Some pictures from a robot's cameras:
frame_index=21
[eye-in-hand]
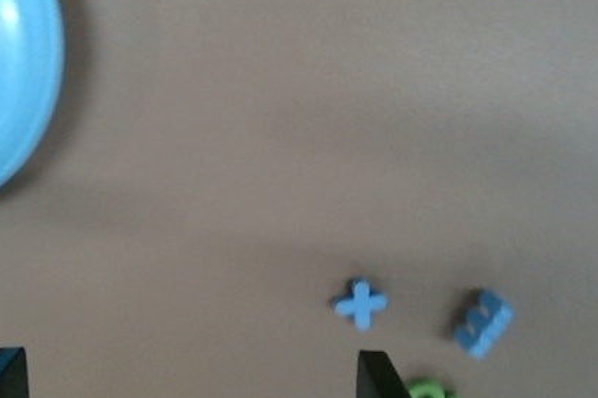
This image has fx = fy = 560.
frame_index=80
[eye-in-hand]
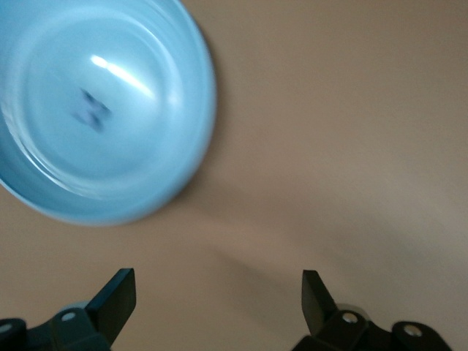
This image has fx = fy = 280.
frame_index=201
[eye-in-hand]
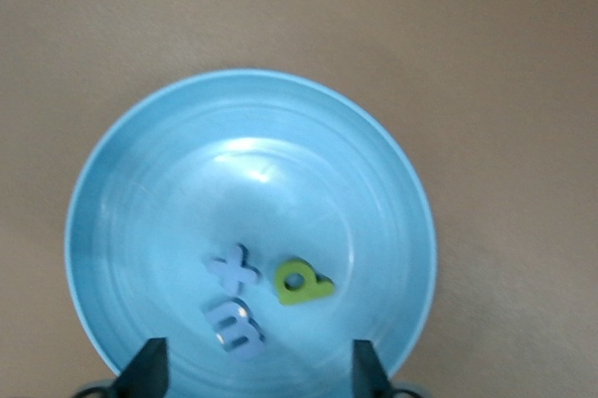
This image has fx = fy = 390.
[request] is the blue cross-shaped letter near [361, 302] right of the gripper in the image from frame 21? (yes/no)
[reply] yes
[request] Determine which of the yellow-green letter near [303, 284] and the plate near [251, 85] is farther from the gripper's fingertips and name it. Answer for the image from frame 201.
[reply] the plate
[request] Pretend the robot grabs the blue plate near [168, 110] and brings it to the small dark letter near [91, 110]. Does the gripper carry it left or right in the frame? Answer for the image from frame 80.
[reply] left
